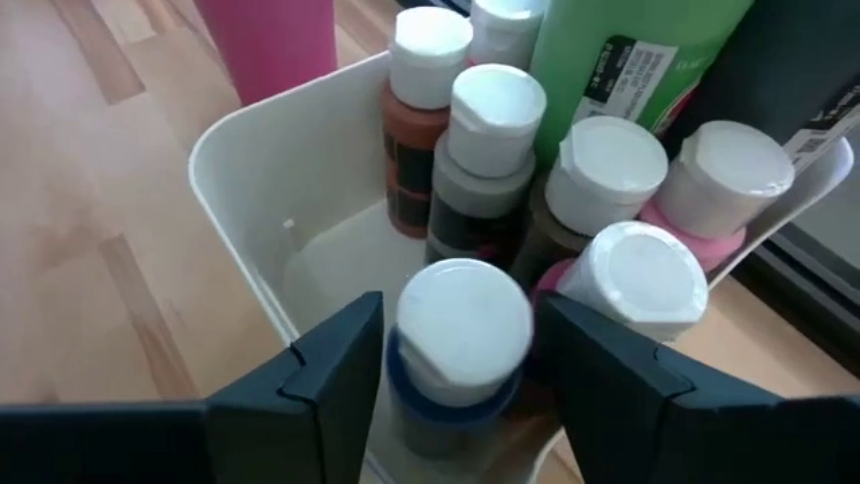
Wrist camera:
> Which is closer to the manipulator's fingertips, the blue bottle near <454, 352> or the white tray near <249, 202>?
My pick is the blue bottle.
